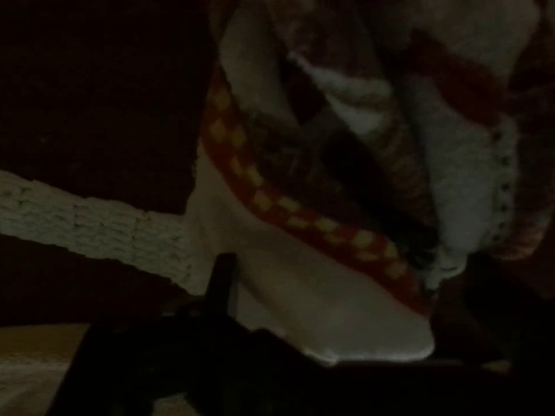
[request] Estimate the real-world distance between the spot at [401, 189] and the crocheted strap located at [73, 225]. Roughly is fine. Answer in a sentence.
[reply] Going straight from the spot at [401, 189] to the crocheted strap located at [73, 225] covers 18cm.
[request] Estimate the real-world distance between the spot at [392, 346] and the spot at [402, 184]. Roughly is fine. Answer in a sentence.
[reply] Going straight from the spot at [392, 346] to the spot at [402, 184] covers 6cm.
[request] Estimate the real-world distance between the spot at [526, 22] and the spot at [74, 351]. Roughly is fine. Answer in a sentence.
[reply] Going straight from the spot at [526, 22] to the spot at [74, 351] covers 30cm.
[request] Estimate the real-world distance between the spot at [106, 211] and the spot at [329, 78]. Roughly is fine. Answer in a sentence.
[reply] Going straight from the spot at [106, 211] to the spot at [329, 78] covers 16cm.
[request] Find which of the crocheted strap located at [73, 225] and the spot at [74, 351] lies farther from the camera. Answer in a sentence.
[reply] Checking the crocheted strap located at [73, 225] against the spot at [74, 351], the farther from the camera turns out to be the spot at [74, 351].
[request] Order the spot at [329, 78] and the spot at [401, 189] by distance to the camera: which is closest? Answer in a sentence.
[reply] Of the spot at [329, 78] and the spot at [401, 189], the camera is closer to the spot at [329, 78].
[request] What's the camera's distance to the spot at [392, 346]? Roughly is fine. Answer in a sentence.
[reply] The spot at [392, 346] has a depth from the camera of 14cm.
